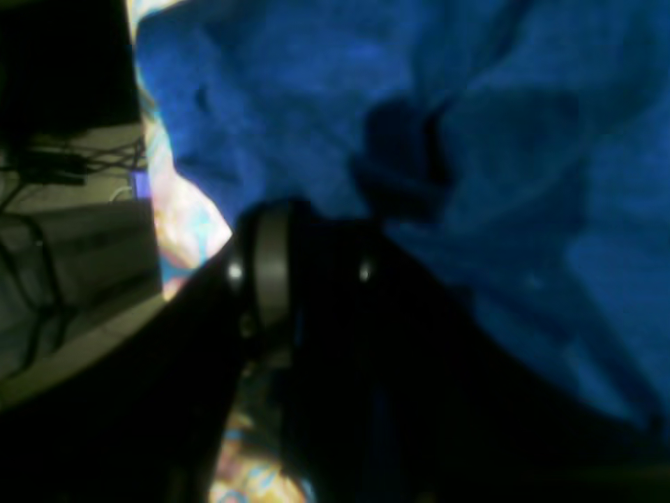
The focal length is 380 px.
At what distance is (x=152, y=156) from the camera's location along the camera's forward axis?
0.498ft

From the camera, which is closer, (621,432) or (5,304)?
(621,432)

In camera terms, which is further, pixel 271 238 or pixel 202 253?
pixel 202 253

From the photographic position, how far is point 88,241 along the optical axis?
184 mm

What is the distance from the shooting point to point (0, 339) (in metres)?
0.143

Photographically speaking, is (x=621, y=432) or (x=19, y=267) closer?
(x=621, y=432)

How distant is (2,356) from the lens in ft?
0.473

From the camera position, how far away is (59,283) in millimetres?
168

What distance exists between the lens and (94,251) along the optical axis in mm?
186

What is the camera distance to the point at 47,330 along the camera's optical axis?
0.162 m

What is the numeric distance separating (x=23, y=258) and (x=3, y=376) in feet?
0.159

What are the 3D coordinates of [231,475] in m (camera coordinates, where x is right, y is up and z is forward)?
(-0.051, -0.109, 0.183)

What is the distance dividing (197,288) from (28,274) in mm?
125

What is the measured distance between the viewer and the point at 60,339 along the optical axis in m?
0.170

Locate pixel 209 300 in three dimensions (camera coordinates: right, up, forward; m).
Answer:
(-0.026, -0.010, 0.078)

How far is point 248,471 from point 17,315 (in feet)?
0.408

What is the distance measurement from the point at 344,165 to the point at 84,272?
142 millimetres
